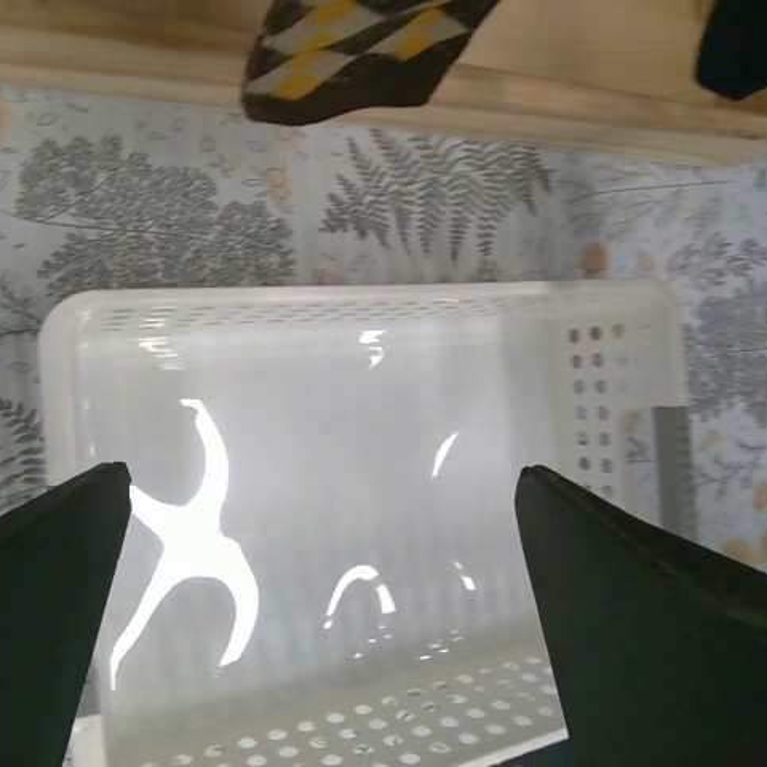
Prompt: How far forward of the tool tip is the perforated basket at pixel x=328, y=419, along the tool axis? I need it in inches. Reply in plain English.
Response: It's 5.3 in.

